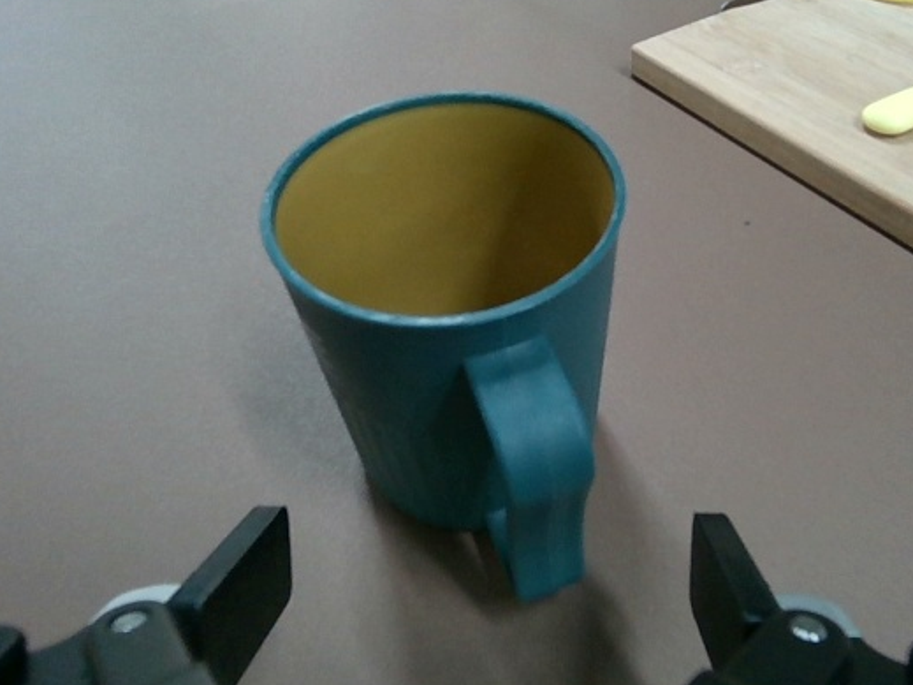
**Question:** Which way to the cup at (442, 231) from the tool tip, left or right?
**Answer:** Left

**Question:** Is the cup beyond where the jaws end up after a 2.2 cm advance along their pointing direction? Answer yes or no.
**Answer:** Yes

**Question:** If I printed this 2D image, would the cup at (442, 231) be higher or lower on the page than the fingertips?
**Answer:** Higher

